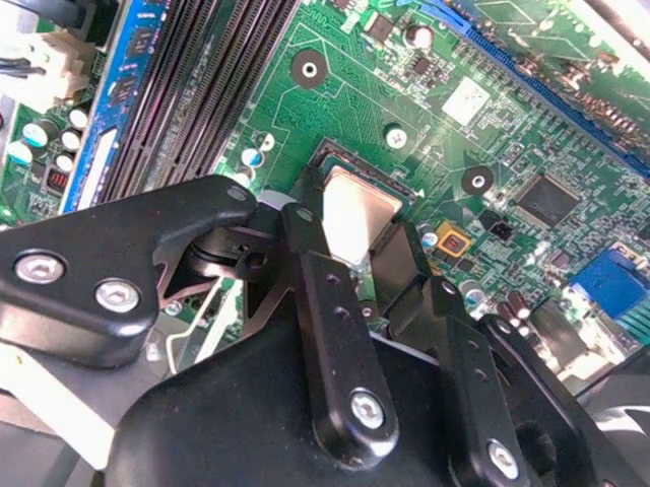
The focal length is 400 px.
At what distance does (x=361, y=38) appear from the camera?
0.13 meters

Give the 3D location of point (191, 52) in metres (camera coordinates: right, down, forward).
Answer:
(-0.042, -0.059, 0.126)

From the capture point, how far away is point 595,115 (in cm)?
11.2

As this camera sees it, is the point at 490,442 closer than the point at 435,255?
Yes

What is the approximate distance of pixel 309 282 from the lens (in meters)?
0.09

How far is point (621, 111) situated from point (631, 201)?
0.08 m

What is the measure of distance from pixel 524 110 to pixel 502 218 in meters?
0.04

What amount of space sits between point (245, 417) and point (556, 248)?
155mm

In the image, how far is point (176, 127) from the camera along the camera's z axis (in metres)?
0.14

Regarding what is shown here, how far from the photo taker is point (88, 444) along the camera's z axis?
0.195 ft

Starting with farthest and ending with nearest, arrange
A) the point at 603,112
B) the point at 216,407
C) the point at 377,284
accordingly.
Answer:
the point at 377,284 → the point at 603,112 → the point at 216,407

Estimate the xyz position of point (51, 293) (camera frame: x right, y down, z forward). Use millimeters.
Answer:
(-41, 8, 60)

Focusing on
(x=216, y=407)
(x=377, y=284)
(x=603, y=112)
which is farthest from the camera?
(x=377, y=284)

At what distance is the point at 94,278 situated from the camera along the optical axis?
0.07 meters

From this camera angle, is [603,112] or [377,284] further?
[377,284]

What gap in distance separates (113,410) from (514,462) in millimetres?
68

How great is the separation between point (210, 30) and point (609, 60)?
0.11m

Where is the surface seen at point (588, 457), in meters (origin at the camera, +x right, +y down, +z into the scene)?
(0.057, 0.047, 0.086)

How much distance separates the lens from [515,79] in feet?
0.43

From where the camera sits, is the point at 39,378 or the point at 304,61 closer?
the point at 39,378

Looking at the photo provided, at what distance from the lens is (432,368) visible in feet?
0.30

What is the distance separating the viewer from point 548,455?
0.09 meters

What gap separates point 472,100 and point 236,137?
8.4 cm
